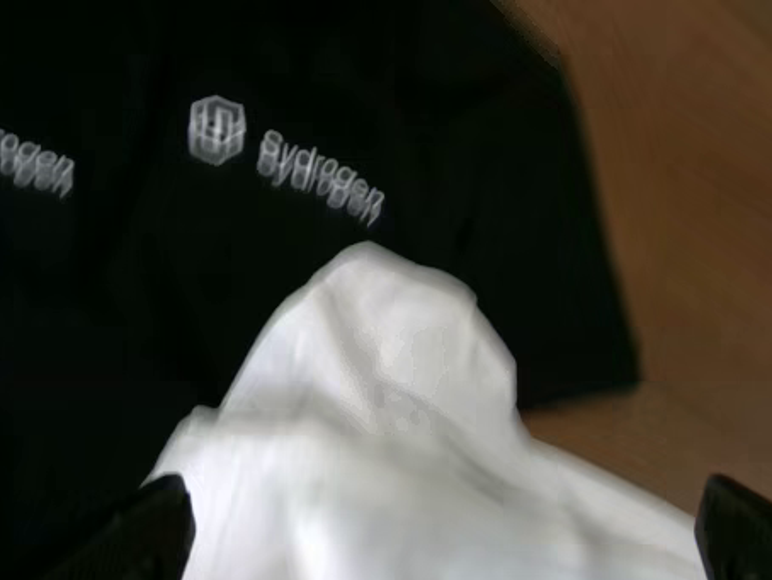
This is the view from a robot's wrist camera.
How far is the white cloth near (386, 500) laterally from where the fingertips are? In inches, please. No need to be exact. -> Left 1 in
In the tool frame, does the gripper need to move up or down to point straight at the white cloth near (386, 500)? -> Down
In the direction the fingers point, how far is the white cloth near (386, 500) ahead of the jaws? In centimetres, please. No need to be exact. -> About 10 cm
